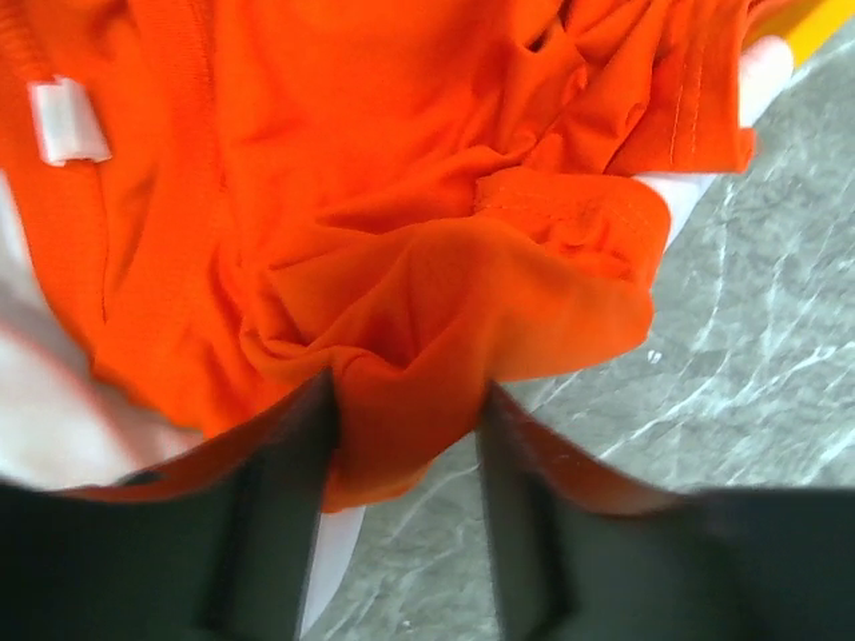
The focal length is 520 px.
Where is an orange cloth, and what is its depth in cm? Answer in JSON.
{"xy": [476, 253], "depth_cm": 13.7}
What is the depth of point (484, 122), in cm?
20.0
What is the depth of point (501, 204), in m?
0.179
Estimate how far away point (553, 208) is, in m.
0.178
